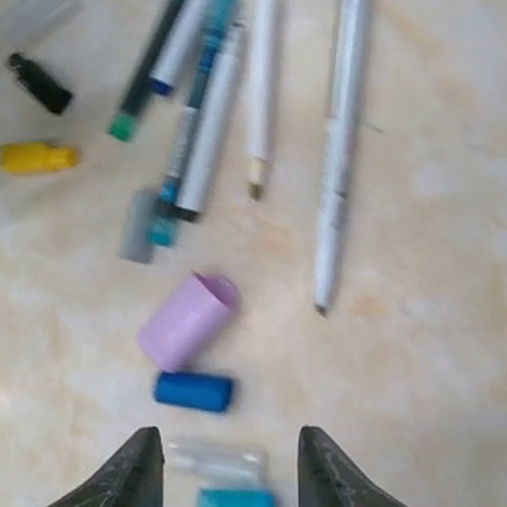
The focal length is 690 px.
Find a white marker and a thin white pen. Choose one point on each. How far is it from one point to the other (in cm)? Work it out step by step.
White marker: at (201, 171), depth ≈ 28.8 cm
Thin white pen: at (354, 11), depth ≈ 27.0 cm
Gap in the image plane ≈ 8.6 cm
Depth gap = 28.8 - 27.0 = 1.8 cm
Distance = sqrt(gap in the image plane^2 + depth gap^2) = sqrt(8.6^2 + 1.8^2) = 8.8 cm
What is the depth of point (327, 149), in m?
0.274
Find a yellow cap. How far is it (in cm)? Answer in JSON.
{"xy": [29, 158], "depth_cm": 30.8}
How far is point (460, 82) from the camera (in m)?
0.264
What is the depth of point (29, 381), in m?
0.324
